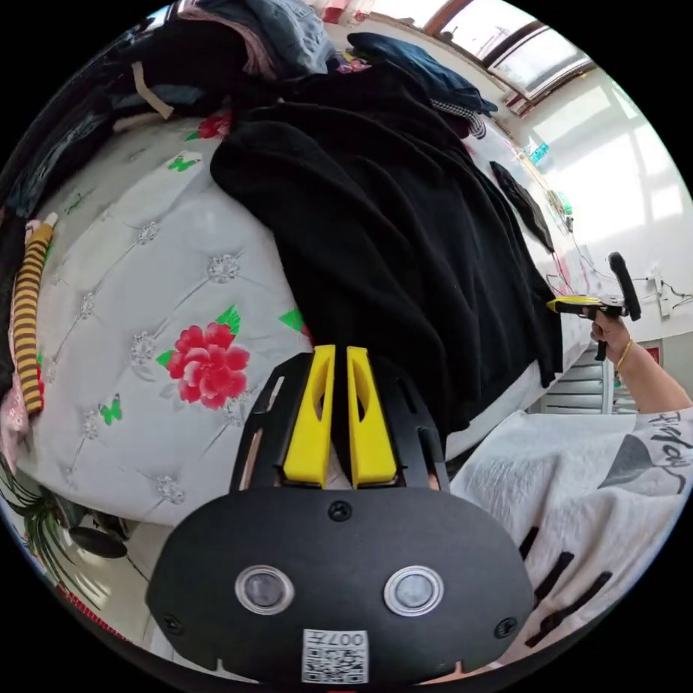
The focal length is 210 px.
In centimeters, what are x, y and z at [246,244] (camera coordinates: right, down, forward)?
(-10.8, -11.0, 19.9)

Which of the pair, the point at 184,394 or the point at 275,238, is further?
the point at 275,238

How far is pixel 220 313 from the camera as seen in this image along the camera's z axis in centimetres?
18.4

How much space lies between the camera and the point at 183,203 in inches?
7.01

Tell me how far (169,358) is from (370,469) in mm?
209

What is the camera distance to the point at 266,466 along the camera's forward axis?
6.1 centimetres

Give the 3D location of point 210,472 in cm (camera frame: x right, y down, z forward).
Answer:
(-13.0, 12.1, 15.5)

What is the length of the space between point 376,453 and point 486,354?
10.64 inches

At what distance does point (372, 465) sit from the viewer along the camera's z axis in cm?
6.3

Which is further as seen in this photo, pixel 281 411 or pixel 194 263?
pixel 194 263

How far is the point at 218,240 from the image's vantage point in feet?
0.621

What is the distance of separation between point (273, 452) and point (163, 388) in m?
0.178

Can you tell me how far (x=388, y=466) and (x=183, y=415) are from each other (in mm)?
195

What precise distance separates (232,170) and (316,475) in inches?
12.63

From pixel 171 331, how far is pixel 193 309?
3.3 cm

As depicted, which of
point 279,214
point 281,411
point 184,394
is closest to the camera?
point 281,411

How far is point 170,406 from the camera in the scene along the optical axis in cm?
15.5

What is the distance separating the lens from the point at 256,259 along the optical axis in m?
0.200

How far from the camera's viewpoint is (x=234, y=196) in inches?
7.74

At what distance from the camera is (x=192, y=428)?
15.8 cm

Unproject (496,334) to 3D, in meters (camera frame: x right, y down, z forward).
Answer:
(0.223, -0.017, 0.266)

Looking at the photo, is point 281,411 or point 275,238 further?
point 275,238

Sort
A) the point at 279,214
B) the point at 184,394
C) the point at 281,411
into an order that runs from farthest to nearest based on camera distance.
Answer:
the point at 279,214, the point at 184,394, the point at 281,411
